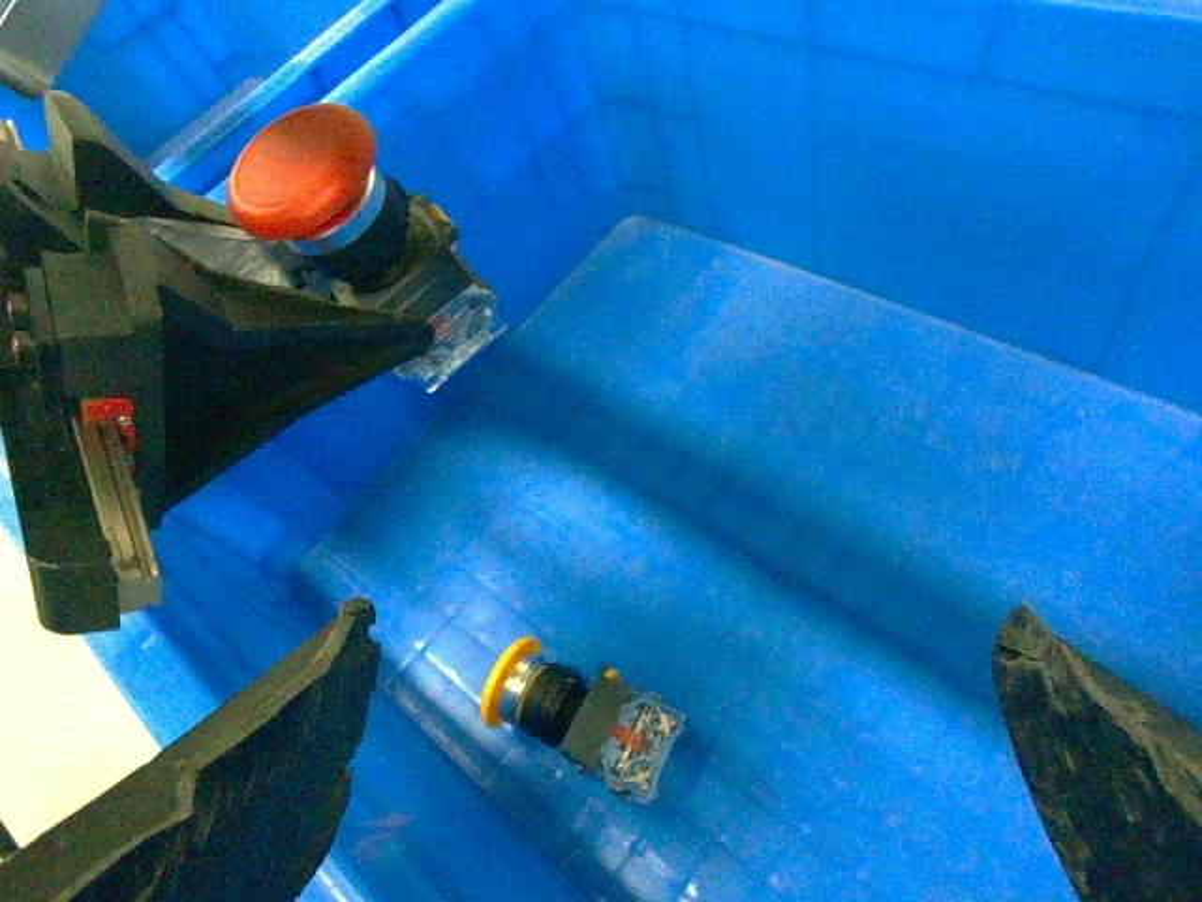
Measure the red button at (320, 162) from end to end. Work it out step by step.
True span ≈ 3.8 cm
Opposite edges: (235, 218), (372, 130)
Apparent span = √((372 − 235)² + (218 − 130)²) = 163 px
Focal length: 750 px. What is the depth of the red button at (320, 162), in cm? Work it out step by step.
Distance from the camera = focal length × true span ÷ apparent span = 750 × 3.8 ÷ 163 = 17.5 cm
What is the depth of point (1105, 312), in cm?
29.8
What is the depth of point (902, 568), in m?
0.31
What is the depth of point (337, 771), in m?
0.09
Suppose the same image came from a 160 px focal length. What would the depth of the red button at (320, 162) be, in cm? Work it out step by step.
Distance from the camera = focal length × true span ÷ apparent span = 160 × 3.8 ÷ 163 = 3.7 cm
